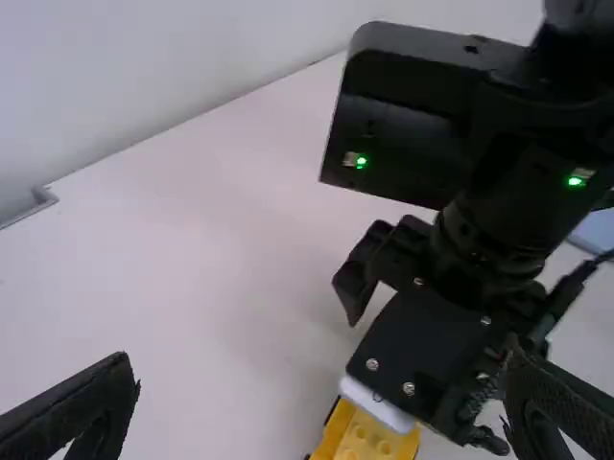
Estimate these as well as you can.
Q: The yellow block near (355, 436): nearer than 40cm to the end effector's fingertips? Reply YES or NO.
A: YES
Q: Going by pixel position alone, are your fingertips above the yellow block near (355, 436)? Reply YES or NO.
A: YES
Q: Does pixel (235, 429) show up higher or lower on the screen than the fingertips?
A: lower
